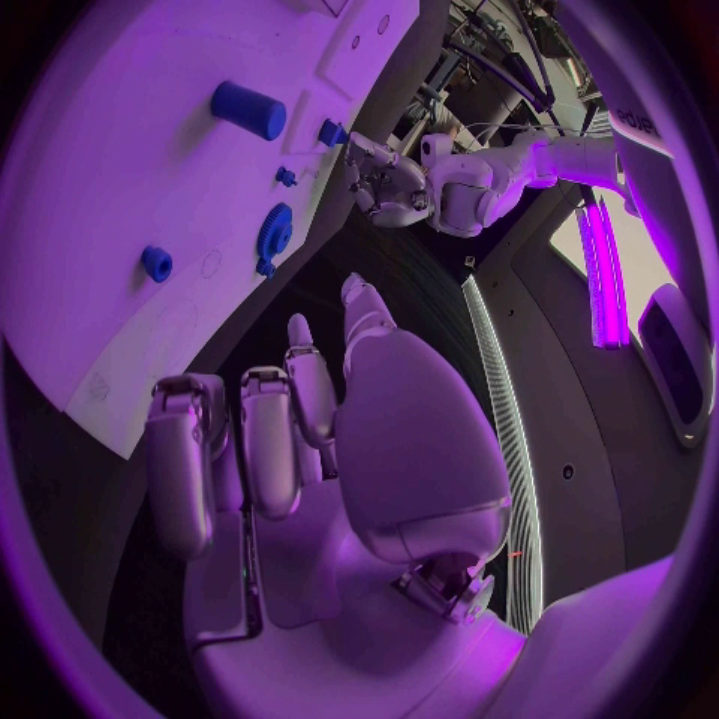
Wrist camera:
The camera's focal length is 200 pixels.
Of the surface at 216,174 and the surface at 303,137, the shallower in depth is the surface at 216,174.
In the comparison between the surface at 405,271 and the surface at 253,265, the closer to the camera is the surface at 253,265.
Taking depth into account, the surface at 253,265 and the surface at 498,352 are 2.167 m apart.
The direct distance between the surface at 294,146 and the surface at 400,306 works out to 1.167 m.
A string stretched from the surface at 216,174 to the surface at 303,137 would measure 0.099 m.
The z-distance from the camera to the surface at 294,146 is 0.144 m.
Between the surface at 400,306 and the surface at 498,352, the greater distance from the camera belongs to the surface at 498,352.
